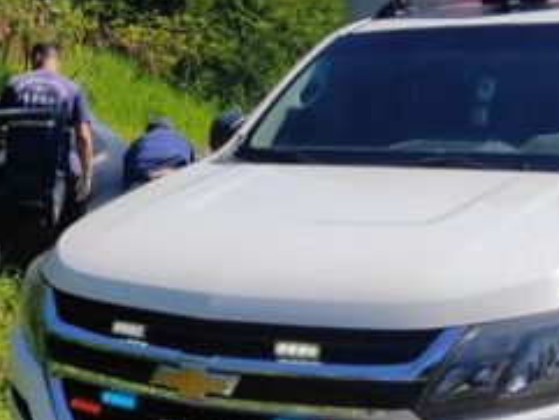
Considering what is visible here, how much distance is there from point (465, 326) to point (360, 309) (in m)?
0.23

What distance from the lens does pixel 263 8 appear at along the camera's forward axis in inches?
964

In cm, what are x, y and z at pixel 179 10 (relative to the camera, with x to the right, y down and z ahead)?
(-193, -385, 2263)

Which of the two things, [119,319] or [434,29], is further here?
[434,29]

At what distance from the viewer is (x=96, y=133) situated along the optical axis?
890 cm

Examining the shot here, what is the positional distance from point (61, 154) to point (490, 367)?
512 cm

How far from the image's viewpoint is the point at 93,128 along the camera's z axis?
8866mm

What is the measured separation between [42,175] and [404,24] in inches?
127

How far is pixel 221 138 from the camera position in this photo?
15.1 feet

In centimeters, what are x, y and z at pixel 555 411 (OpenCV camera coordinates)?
(60, 44, 254)

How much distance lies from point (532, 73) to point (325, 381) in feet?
6.19

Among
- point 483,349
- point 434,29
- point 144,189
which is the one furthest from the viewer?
point 434,29

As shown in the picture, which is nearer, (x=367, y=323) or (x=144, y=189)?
(x=367, y=323)

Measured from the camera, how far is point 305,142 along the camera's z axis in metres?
4.21

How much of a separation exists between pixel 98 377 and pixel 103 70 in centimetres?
1676

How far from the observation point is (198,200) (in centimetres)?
341

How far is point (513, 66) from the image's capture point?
13.6 ft

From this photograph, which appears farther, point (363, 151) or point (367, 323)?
point (363, 151)

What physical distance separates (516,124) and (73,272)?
1690 mm

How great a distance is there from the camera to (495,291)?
102 inches

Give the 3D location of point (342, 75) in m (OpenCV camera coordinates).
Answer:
(0.24, -0.51, 4.45)

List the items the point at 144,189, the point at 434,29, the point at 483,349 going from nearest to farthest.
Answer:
the point at 483,349 < the point at 144,189 < the point at 434,29

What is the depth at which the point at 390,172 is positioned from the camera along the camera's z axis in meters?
3.70
